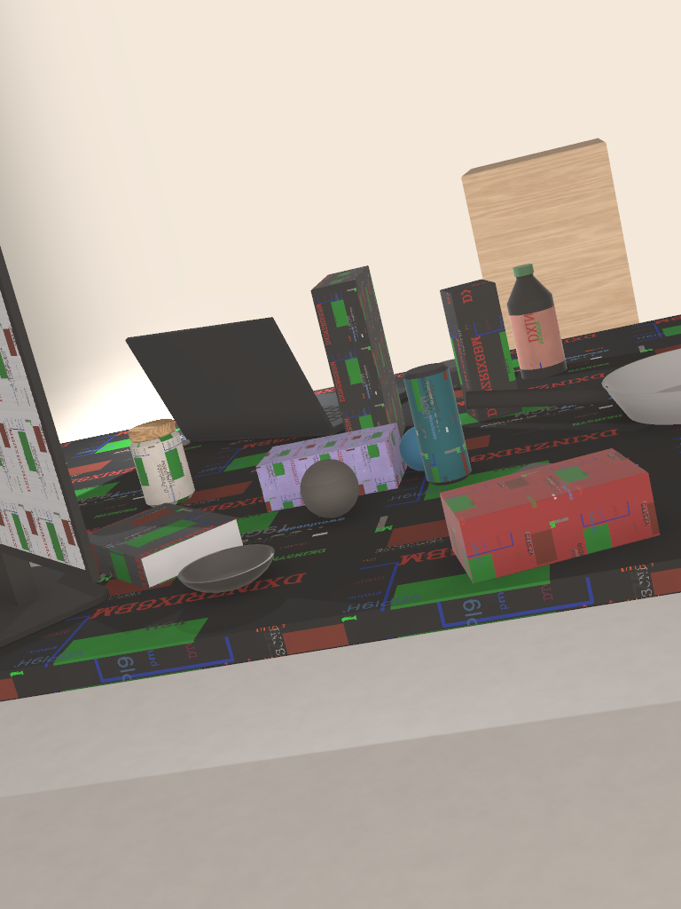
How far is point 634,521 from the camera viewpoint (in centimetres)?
108.3

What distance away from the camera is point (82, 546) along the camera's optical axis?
3.533ft

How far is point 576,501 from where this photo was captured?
3.524 ft

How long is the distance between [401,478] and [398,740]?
153.2 cm

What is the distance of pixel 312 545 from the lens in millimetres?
1308

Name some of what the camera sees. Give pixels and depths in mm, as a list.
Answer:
- jar (160, 462): 1612 mm
- can (437, 423): 1388 mm

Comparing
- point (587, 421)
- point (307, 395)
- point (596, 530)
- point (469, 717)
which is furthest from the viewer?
point (469, 717)

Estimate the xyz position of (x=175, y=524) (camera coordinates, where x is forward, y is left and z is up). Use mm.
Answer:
(1390, 188, -79)

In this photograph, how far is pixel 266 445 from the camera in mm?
1856

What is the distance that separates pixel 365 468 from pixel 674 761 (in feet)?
4.512

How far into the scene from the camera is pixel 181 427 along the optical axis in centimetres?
200.0

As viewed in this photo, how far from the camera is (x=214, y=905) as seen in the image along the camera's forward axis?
7.845 feet

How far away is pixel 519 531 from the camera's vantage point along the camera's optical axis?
1.075m

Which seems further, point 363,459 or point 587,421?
point 587,421

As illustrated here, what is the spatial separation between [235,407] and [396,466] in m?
0.491

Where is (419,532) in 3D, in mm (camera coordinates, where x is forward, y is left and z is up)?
(1264, -82, -80)

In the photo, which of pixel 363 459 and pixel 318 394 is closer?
pixel 363 459

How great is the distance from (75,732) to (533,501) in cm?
256.7
